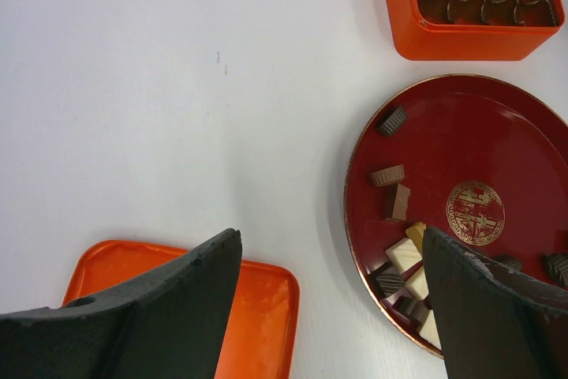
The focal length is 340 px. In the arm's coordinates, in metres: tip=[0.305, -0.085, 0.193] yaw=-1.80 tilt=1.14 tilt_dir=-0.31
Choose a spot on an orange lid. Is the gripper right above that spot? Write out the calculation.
Orange lid: pixel (256, 351)
Where the gripper would land: (299, 257)
Gap right in the picture ≈ -0.035 m
Gap up in the picture ≈ -0.081 m
Picture right, in the arm's axes = (cos(yaw), sin(yaw)) = (cos(-1.80), sin(-1.80)) = (-0.227, -0.974)
Picture up, in the arm's axes = (-sin(yaw), cos(yaw)) = (0.974, -0.227)
Move = gap right × picture right + gap up × picture up = -0.035 × (-0.227, -0.974) + (-0.081) × (0.974, -0.227) = (-0.071, 0.052) m
New position = tip + move = (0.305, -0.085) + (-0.071, 0.052) = (0.234, -0.033) m
Distance to move = √((-0.071)² + 0.052²) = 0.088 m
Lined up (within 0.02 m)? 0.088 ≥ 0.02, so no
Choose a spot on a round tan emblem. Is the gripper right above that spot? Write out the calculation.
Round tan emblem: pixel (475, 207)
Where the gripper would land: (299, 257)
Gap right in the picture ≈ 0.187 m
Gap up in the picture ≈ 0.054 m
Picture right, in the arm's axes = (cos(yaw), sin(yaw)) = (cos(-1.80), sin(-1.80)) = (-0.227, -0.974)
Picture up, in the arm's axes = (-sin(yaw), cos(yaw)) = (0.974, -0.227)
Move = gap right × picture right + gap up × picture up = 0.187 × (-0.227, -0.974) + 0.054 × (0.974, -0.227) = (0.010, -0.194) m
New position = tip + move = (0.305, -0.085) + (0.010, -0.194) = (0.315, -0.279) m
Distance to move = √(0.010² + (-0.194)²) = 0.194 m
Lined up (within 0.02 m)? 0.194 ≥ 0.02, so no
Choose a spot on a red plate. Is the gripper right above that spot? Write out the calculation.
Red plate: pixel (483, 145)
Where the gripper would land: (299, 257)
Gap right in the picture ≈ 0.206 m
Gap up in the picture ≈ 0.125 m
Picture right, in the arm's axes = (cos(yaw), sin(yaw)) = (cos(-1.80), sin(-1.80)) = (-0.227, -0.974)
Picture up, in the arm's axes = (-sin(yaw), cos(yaw)) = (0.974, -0.227)
Move = gap right × picture right + gap up × picture up = 0.206 × (-0.227, -0.974) + 0.125 × (0.974, -0.227) = (0.075, -0.229) m
New position = tip + move = (0.305, -0.085) + (0.075, -0.229) = (0.380, -0.314) m
Distance to move = √(0.075² + (-0.229)²) = 0.241 m
Lined up (within 0.02 m)? 0.241 ≥ 0.02, so no
